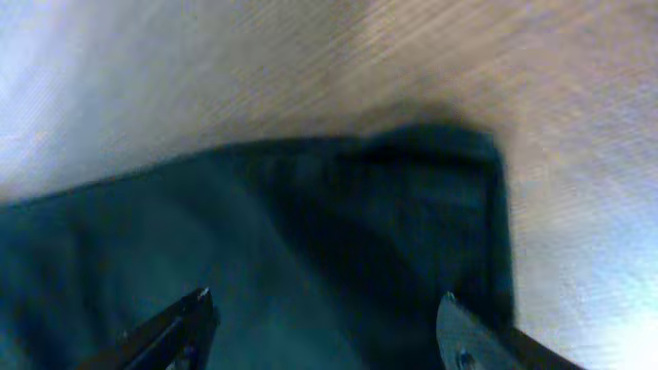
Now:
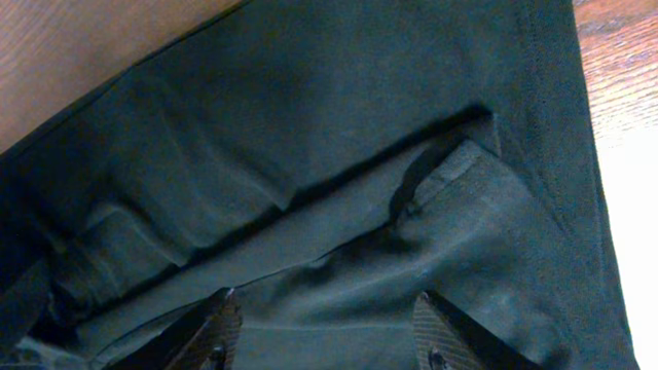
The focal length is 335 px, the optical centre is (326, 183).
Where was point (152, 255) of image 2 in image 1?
out of view
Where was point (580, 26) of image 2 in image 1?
out of view
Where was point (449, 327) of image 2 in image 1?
on the gripper
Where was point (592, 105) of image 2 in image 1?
out of view
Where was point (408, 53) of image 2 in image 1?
out of view
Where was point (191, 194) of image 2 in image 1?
out of view
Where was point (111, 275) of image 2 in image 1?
out of view
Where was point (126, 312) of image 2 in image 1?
out of view
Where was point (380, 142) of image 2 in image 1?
out of view
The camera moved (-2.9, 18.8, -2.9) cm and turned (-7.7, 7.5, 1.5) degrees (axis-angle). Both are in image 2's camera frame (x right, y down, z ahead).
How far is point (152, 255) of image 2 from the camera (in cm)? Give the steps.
In image 1: out of view, so can't triangulate
Estimated depth ≈ 26.8 cm
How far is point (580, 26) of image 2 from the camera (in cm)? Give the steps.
In image 1: out of view, so can't triangulate
Estimated depth ≈ 14.5 cm
